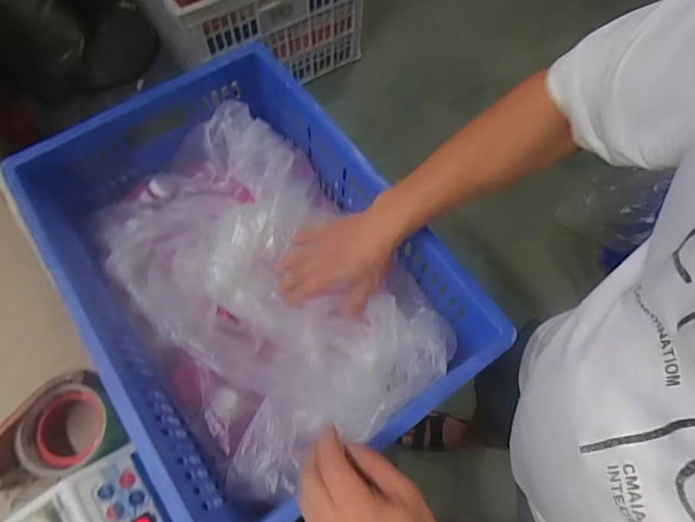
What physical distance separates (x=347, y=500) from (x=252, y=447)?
229mm

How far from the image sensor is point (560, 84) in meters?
0.35

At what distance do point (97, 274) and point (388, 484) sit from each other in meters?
0.46

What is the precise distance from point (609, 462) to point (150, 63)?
198.4 cm

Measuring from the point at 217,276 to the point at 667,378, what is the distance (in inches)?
17.05

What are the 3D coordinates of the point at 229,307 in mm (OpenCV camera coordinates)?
(-141, 56, 537)

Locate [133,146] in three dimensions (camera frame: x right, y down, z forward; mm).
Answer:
(-289, -155, 604)

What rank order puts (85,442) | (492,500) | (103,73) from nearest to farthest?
(85,442), (492,500), (103,73)

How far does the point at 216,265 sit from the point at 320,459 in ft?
0.92

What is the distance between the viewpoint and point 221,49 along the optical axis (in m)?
1.37

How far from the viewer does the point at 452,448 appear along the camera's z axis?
3.679 feet

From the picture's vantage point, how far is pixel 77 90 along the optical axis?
163.5 centimetres

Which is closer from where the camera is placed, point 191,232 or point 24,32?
point 191,232

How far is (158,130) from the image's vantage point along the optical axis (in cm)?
60.9

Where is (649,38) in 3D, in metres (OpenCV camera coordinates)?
(0.189, -0.139, 0.280)

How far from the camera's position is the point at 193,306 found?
21.78 inches

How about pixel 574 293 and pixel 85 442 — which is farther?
pixel 574 293

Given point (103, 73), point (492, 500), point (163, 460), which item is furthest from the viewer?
point (103, 73)

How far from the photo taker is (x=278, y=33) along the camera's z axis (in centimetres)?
144.3

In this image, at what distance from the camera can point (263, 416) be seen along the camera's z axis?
0.50 metres

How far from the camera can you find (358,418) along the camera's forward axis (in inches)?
18.70

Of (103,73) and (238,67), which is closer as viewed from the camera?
(238,67)

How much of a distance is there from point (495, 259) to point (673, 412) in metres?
1.21
